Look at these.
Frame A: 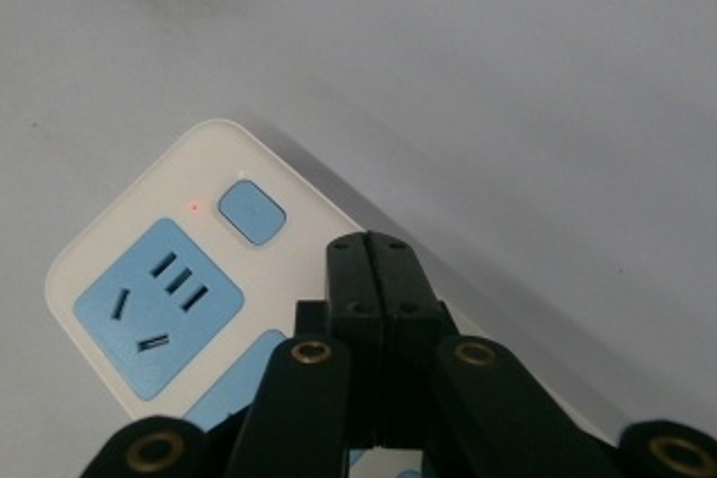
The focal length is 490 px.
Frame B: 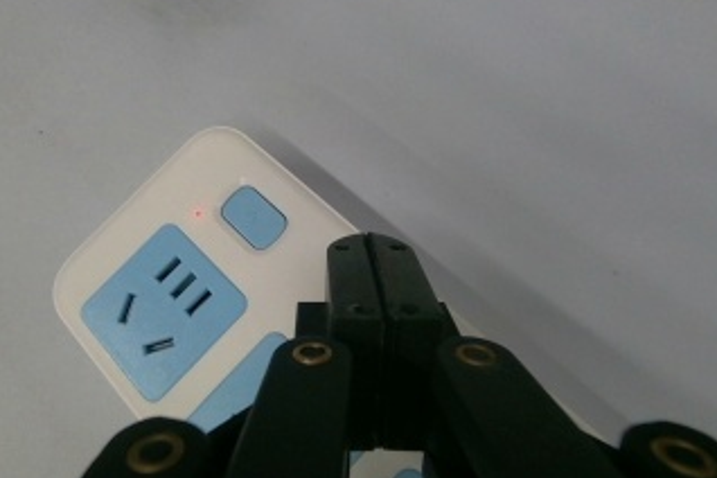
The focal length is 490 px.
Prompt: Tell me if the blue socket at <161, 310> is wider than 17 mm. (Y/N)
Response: Y

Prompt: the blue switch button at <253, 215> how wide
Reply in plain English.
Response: About 12 mm across.

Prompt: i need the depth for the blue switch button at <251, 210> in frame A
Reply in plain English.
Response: It's roughly 124 mm from the lens.

